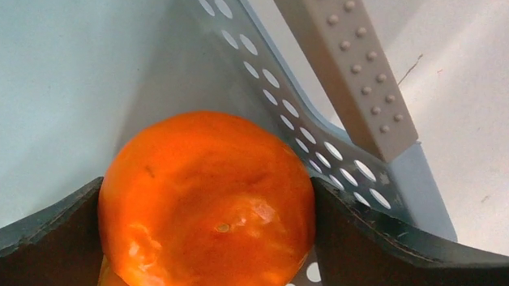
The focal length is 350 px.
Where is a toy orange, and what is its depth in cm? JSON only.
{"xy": [208, 207], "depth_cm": 10.5}
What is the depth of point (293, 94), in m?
0.113
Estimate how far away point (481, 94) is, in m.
0.210
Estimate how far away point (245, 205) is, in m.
0.106
